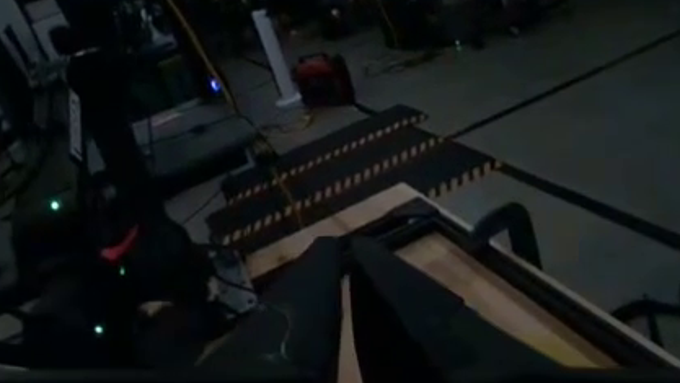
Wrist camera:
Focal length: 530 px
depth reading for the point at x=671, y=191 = 215 cm
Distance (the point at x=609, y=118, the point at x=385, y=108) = 164 cm
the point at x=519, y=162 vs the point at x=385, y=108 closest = the point at x=519, y=162
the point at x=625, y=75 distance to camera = 321 cm
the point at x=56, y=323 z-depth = 39 cm
